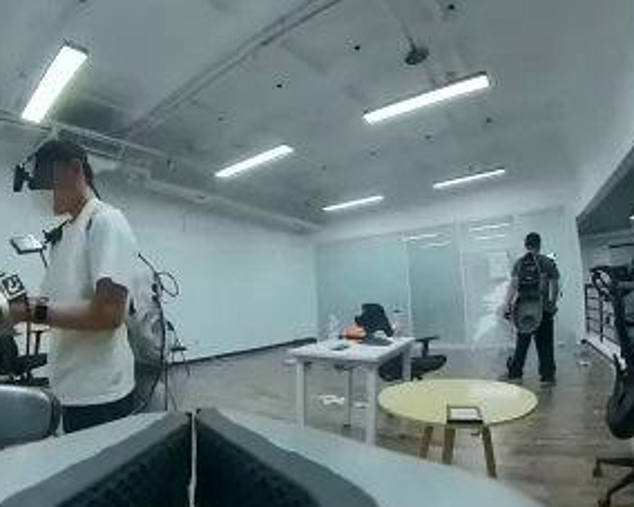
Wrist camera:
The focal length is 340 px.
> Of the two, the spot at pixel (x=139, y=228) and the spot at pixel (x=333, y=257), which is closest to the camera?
The spot at pixel (x=139, y=228), by the look of it.
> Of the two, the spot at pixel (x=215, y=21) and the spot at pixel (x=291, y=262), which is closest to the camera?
The spot at pixel (x=215, y=21), by the look of it.
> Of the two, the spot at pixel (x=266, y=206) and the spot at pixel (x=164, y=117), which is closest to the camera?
The spot at pixel (x=164, y=117), by the look of it.
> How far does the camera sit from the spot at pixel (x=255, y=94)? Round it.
It's about 4.1 m away.
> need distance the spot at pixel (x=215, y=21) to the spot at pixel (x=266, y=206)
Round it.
It comes to 4.6 m.
